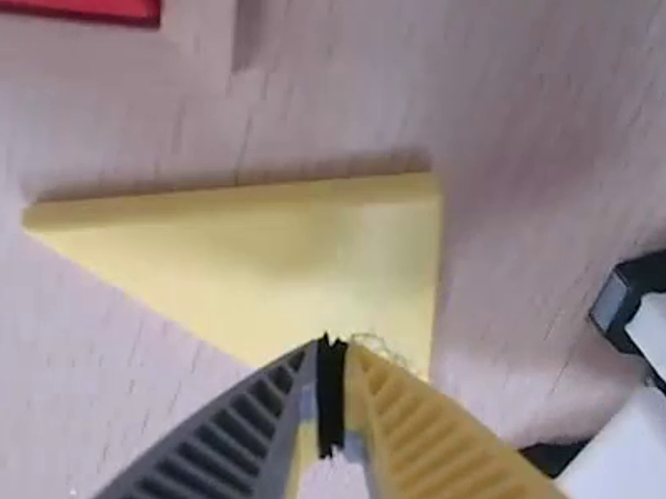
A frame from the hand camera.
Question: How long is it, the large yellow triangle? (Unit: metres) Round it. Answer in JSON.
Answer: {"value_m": 0.06}

